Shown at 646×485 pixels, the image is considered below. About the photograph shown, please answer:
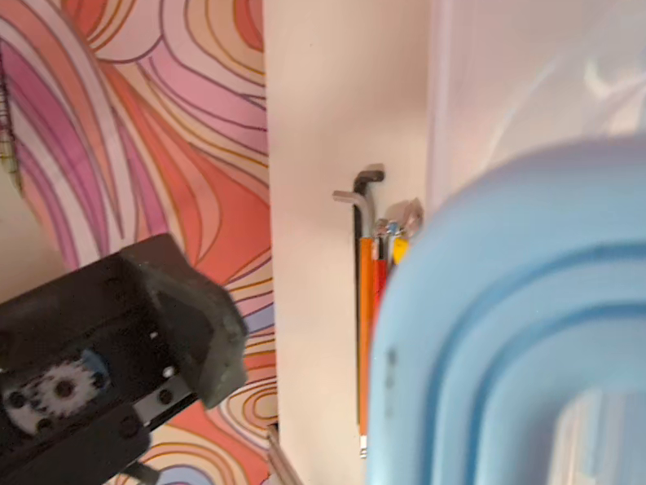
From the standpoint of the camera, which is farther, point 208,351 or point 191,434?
point 191,434

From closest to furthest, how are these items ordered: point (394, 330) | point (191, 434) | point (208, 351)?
1. point (394, 330)
2. point (208, 351)
3. point (191, 434)

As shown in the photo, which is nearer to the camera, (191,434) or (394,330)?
(394,330)

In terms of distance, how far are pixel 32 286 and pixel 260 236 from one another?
0.583m

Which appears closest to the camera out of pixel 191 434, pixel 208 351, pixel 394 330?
pixel 394 330

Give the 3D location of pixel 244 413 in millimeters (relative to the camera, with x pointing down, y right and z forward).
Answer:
(239, -110, 818)

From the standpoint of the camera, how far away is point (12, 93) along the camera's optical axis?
70.9 centimetres

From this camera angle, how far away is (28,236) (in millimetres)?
229

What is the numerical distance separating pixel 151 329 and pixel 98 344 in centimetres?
1.9

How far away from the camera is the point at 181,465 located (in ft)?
2.618

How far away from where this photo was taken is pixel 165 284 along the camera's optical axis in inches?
7.61

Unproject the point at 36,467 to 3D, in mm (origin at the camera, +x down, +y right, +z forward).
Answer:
(73, -96, 200)

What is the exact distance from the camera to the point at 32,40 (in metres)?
0.710

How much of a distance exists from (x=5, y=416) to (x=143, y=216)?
0.569 metres

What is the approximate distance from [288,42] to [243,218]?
0.254 m

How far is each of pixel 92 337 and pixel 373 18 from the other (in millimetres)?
297

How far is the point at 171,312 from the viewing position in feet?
0.687

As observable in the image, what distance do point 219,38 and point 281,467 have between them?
1.774ft

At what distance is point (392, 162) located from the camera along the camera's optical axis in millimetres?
401

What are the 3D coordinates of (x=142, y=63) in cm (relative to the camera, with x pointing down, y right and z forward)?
(-19.9, -21.0, 74.5)

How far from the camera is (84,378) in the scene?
220mm

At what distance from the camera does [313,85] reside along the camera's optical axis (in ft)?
1.827
